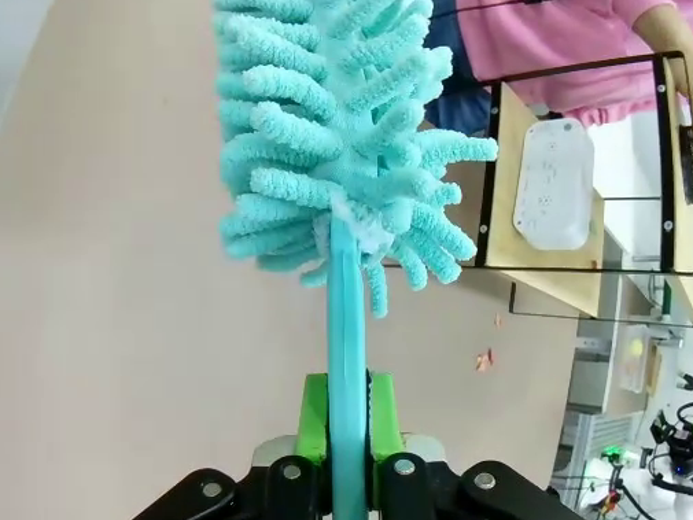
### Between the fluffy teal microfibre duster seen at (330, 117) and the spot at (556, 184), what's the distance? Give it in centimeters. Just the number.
41.6

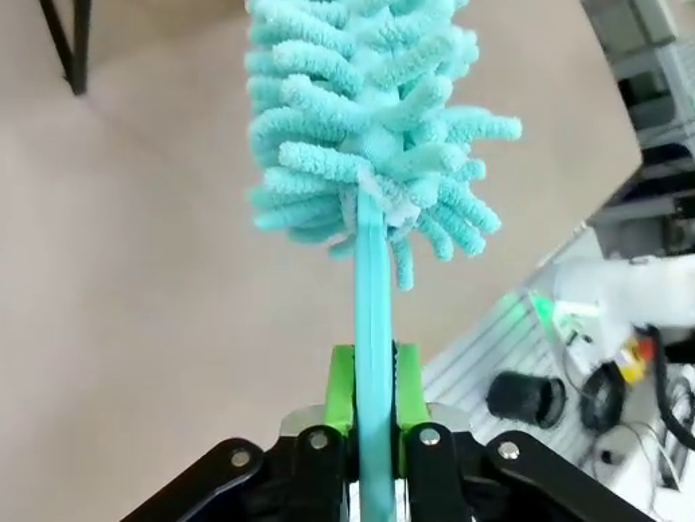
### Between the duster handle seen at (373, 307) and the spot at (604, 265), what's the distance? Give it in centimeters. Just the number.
77.8

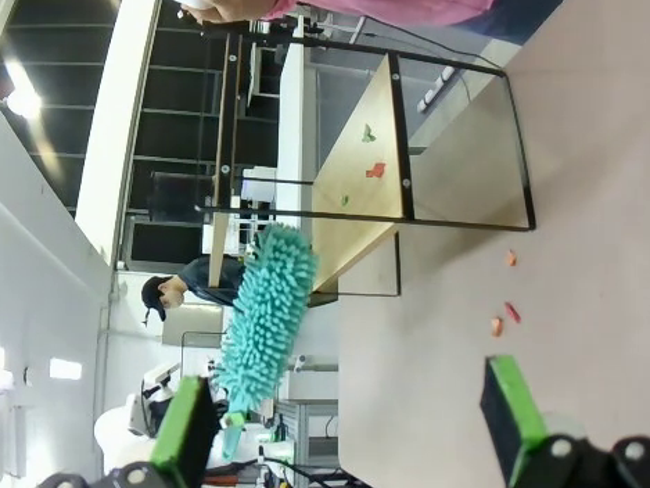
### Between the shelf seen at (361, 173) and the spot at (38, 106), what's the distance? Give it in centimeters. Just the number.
519.9

